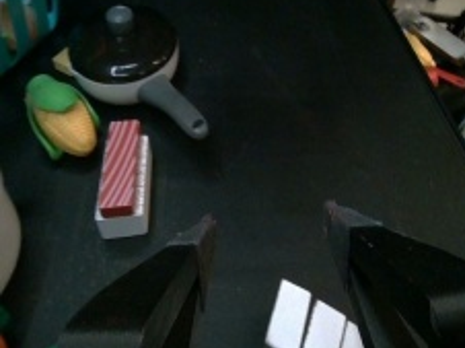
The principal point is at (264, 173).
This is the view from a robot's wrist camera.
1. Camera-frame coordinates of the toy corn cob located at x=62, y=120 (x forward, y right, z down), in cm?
(27.3, -17.2, -3.4)
